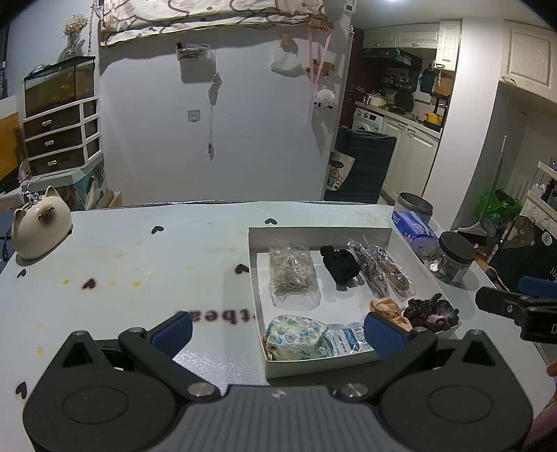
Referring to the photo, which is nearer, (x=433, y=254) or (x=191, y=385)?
(x=191, y=385)

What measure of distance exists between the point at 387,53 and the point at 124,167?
2.804m

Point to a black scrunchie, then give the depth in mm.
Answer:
(339,265), 443 mm

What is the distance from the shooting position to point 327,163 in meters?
1.272

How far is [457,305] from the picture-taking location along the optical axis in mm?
432

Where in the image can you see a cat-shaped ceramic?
[38,226]

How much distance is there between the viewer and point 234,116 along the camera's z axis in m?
1.039

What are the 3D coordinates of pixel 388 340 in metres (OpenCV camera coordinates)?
(0.052, 0.041, 0.111)

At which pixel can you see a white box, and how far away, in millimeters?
(320, 232), 508 millimeters

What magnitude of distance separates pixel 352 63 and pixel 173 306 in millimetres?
3484

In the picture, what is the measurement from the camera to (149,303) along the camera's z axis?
37.6 centimetres

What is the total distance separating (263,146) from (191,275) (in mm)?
905

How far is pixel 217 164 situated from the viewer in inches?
45.93

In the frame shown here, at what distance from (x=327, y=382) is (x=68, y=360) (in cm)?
31.0

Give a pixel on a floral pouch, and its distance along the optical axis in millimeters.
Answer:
[296, 336], 304 millimeters

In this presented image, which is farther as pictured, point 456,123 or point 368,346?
point 456,123

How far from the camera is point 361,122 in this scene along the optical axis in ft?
8.802

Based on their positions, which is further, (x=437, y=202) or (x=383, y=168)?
(x=437, y=202)

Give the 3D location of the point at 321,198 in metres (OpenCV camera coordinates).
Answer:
(0.245, -0.311, 1.420)

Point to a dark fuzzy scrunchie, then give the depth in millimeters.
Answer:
(432, 309), 356 millimeters

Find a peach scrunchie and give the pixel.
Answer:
(385,308)

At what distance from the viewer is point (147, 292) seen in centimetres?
39.1

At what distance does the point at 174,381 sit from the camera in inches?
2.45
